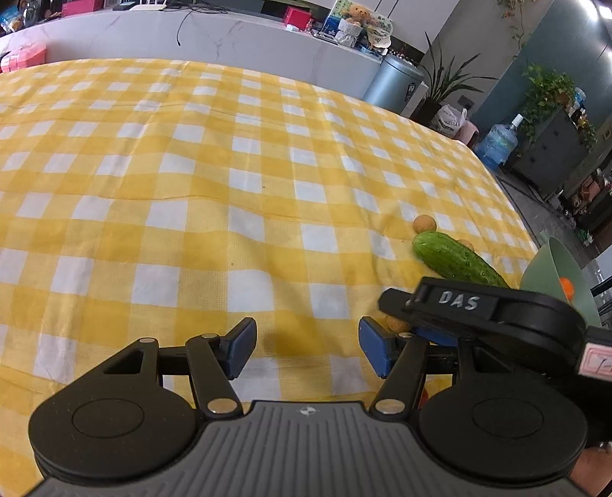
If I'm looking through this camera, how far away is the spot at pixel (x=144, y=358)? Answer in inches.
3.0
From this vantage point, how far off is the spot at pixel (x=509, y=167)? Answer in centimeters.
214.4
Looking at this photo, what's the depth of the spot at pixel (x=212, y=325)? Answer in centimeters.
16.0
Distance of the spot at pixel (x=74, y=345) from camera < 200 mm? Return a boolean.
True
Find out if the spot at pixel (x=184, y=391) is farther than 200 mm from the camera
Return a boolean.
False
